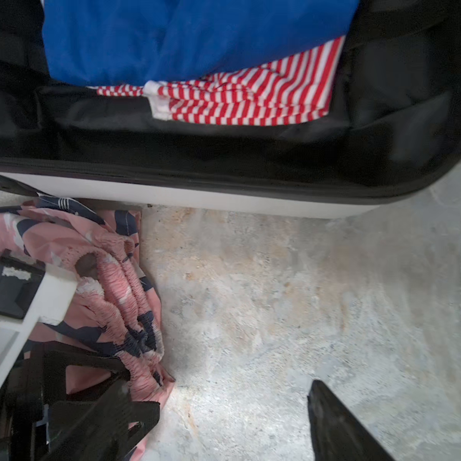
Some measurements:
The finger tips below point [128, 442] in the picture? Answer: No.
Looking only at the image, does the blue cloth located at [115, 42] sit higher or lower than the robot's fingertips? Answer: Higher.
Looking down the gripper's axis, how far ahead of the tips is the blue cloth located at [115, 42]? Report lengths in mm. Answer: ~225 mm.
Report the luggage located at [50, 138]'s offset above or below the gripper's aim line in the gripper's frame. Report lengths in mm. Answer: 62 mm up.
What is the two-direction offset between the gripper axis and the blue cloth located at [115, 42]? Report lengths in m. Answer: 0.085 m left and 0.137 m up.
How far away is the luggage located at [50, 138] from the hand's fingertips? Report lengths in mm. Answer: ~278 mm.
